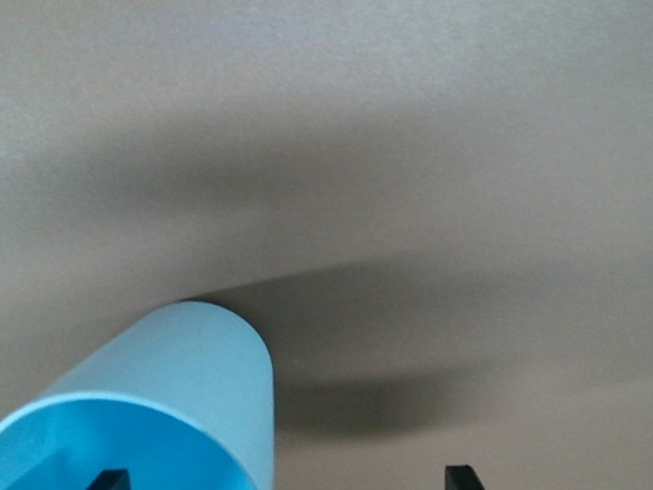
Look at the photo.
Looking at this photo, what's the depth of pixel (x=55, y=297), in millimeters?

198 mm.

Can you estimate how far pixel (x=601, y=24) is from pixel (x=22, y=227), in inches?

8.0 in.

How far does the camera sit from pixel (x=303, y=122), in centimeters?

17.8 cm.

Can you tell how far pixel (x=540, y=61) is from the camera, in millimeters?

171 mm.

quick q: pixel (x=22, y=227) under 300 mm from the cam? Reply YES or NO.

YES.

